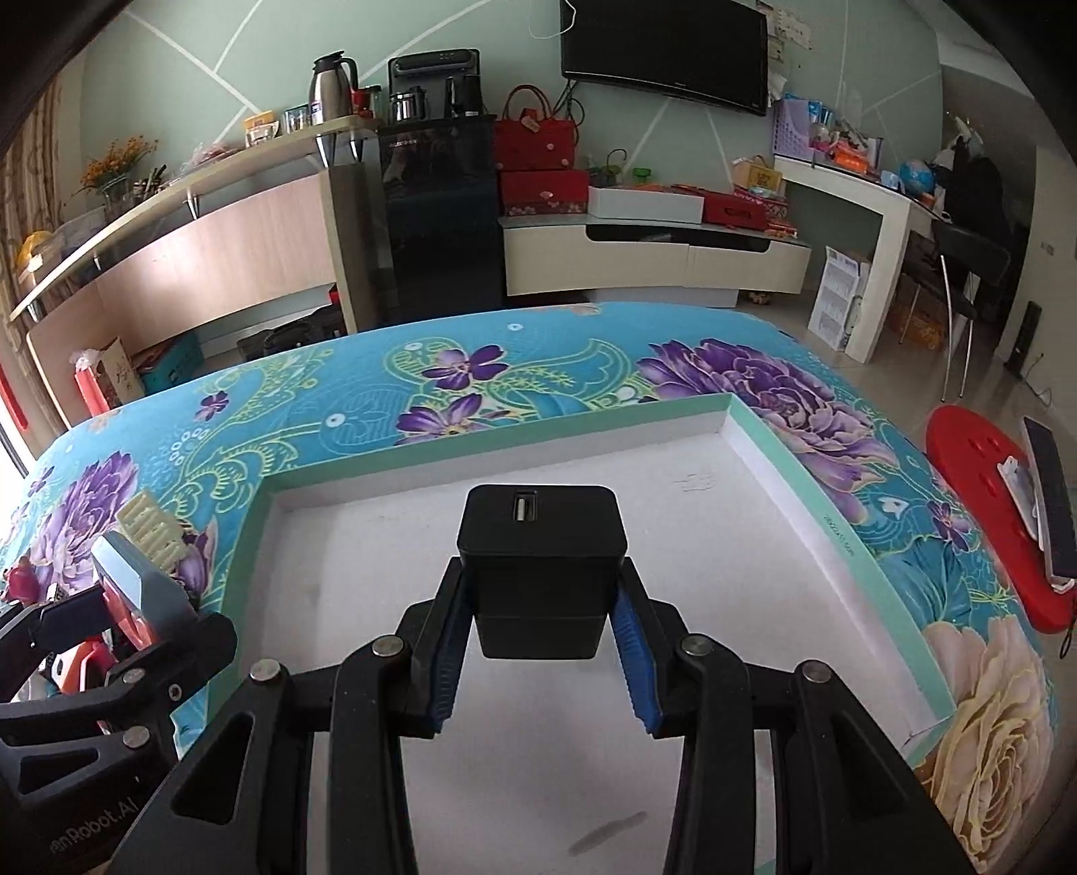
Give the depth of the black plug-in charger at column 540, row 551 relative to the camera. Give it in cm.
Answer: Around 10.4 cm.
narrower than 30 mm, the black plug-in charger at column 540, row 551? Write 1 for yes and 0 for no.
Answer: 0
